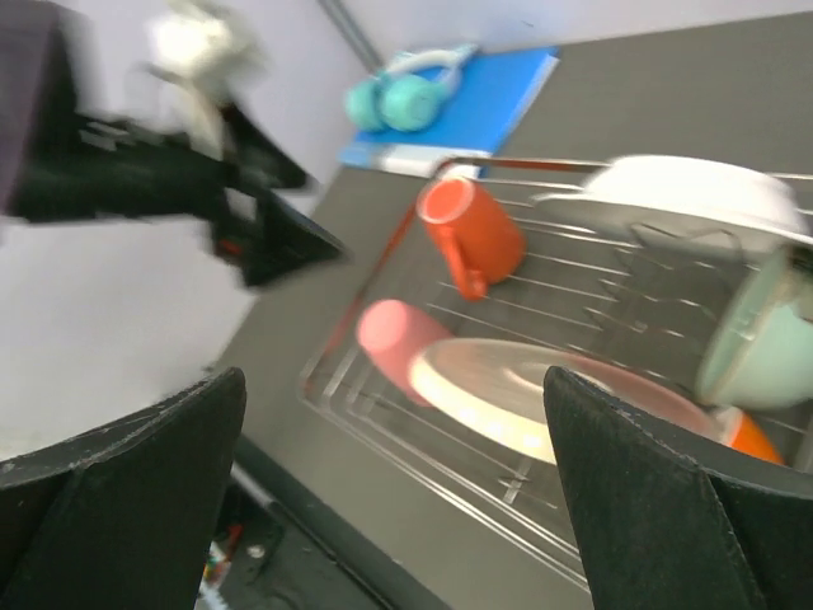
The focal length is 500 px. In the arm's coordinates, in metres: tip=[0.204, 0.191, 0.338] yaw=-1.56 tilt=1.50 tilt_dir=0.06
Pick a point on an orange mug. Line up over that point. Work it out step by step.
Orange mug: pixel (480, 244)
Spot straight below the gripper: (614, 547)
Gap right in the image ≈ -0.050 m
Gap up in the image ≈ 0.269 m
Image right, in the arm's axes = (cos(yaw), sin(yaw)) = (cos(-1.56), sin(-1.56)) = (0.011, -1.000)
Image up, in the arm's axes = (-sin(yaw), cos(yaw)) = (1.000, 0.011)
Move = gap right * image right + gap up * image up = -0.050 * (0.011, -1.000) + 0.269 * (1.000, 0.011) = (0.268, 0.053) m
New position = tip + move = (0.204, 0.191) + (0.268, 0.053) = (0.472, 0.244) m
Length of the move = sqrt(0.268^2 + 0.053^2) = 0.273 m
Already lined up (within 0.02 m)? 0.273 >= 0.02, so no
